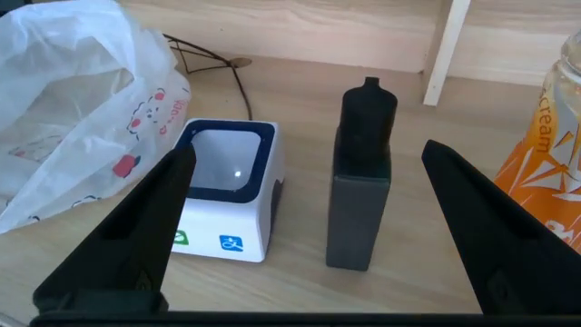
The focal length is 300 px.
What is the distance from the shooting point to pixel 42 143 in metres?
0.395

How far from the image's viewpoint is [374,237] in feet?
0.690

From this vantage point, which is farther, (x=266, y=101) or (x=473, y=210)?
(x=266, y=101)

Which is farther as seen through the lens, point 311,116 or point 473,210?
point 311,116

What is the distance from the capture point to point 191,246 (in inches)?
9.82

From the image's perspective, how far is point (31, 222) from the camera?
286mm

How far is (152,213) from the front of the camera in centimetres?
8.5

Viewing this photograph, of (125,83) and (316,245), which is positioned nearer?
(316,245)

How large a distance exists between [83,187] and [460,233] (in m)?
0.332

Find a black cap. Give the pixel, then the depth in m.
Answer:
(368, 123), 0.169 m

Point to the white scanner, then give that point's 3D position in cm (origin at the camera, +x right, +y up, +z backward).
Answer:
[227,196], at (-4.8, -2.5, -23.1)

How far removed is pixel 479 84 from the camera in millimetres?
439

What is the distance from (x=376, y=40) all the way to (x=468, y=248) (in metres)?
0.458

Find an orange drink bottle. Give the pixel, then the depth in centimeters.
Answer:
(555, 173), 16.2 centimeters

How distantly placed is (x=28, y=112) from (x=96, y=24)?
0.525ft

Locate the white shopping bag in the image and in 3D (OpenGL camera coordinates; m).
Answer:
(73, 108), at (-0.327, 0.085, -0.454)

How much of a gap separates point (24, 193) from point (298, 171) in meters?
0.261

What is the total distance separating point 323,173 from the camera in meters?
0.330

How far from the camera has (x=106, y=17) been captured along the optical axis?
396 mm

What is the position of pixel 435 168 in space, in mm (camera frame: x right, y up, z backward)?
(55, -2, -113)

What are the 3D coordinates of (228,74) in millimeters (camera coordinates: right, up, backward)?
(-108, 160, -530)
